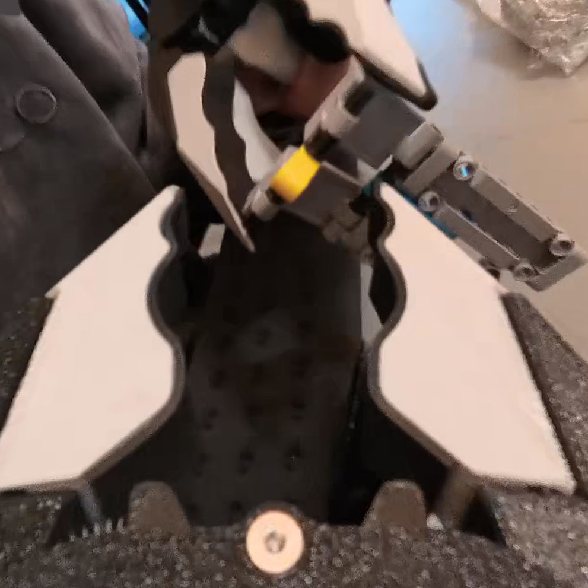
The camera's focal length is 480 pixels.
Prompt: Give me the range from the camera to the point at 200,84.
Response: ~7.2 inches

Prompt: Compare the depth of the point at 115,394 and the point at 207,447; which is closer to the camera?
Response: the point at 115,394

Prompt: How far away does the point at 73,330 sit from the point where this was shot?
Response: ~3.3 inches

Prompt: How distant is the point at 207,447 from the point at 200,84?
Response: ~6.5 inches

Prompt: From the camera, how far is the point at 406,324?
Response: ~3.4 inches

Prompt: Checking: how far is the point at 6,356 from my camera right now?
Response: ~3.1 inches

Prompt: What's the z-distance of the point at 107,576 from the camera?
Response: ~2.1 inches

